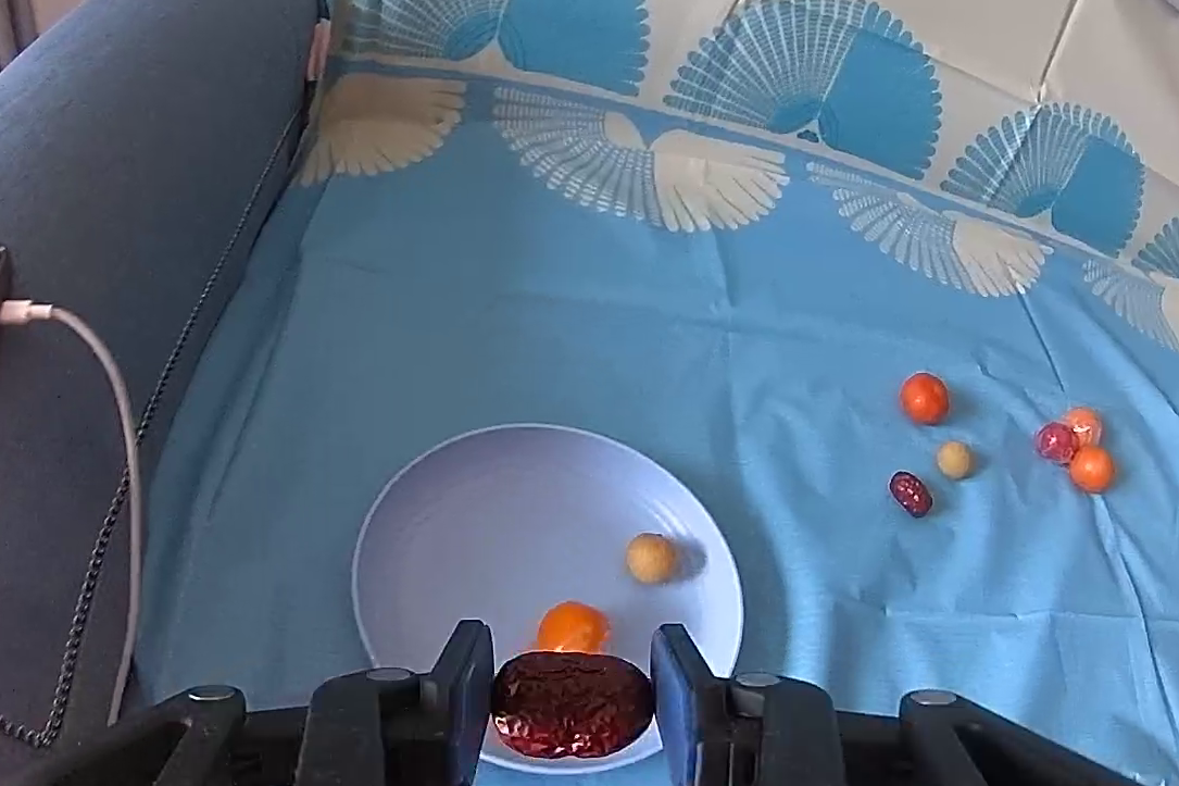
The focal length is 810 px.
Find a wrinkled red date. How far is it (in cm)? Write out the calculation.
Location: (569, 707)
Opposite edges: (573, 653), (573, 758)
Apparent size = 758 − 653 = 105 px
True size ≈ 1.9 cm
Depth = focal length × true size / apparent size = 810 × 1.9 / 105 = 14.7 cm
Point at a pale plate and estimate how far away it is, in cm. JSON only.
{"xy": [481, 512], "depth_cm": 42.6}
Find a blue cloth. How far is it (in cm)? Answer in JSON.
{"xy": [600, 327], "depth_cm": 54.3}
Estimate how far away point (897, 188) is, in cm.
72.0
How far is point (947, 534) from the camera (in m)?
0.49
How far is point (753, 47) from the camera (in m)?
0.64
